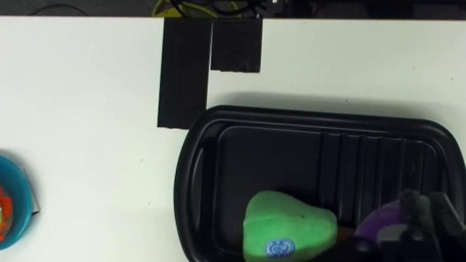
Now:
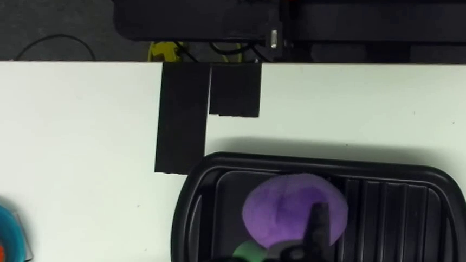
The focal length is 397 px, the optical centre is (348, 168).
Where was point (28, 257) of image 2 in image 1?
[35, 210]
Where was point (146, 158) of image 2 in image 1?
[148, 114]
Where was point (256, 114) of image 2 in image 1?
[257, 70]
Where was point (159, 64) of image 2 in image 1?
[161, 20]
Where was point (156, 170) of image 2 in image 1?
[158, 124]
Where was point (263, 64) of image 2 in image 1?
[264, 20]
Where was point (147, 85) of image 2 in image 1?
[149, 42]
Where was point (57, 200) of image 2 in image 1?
[62, 154]
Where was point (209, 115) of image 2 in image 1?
[211, 71]
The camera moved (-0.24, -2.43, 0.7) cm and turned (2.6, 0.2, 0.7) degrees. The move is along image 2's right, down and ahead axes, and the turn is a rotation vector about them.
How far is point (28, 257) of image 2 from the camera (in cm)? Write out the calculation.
Match in image 1: (35, 210)
Lens distortion: small
With the camera's turn undone = (35, 210) rotated by (-2.6, -0.2, -0.7) degrees = (31, 232)
Shift in y = 232 - 257 = -25 px
Pixels from centre = 232 - 168 = 64 px
Depth = (focal length · move down - pixels from centre · move ahead) / shift = (397 · (-2.43) - 64 · 0.7) / (-25) = (-964.71 - 44.8) / (-25) = -1009.51 / (-25) = 40.4 cm
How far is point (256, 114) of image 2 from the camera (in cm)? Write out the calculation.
Match in image 1: (257, 70)
Lens distortion: small
With the camera's turn undone = (257, 70) rotated by (-2.6, -0.2, -0.7) degrees = (255, 90)
Shift in y = 90 - 114 = -24 px
Pixels from centre = 90 - 168 = -78 px
Depth = (focal length · move down - pixels from centre · move ahead) / shift = (397 · (-2.43) - (-78) · 0.7) / (-24) = (-964.71 - (-54.6)) / (-24) = -910.11 / (-24) = 37.9 cm
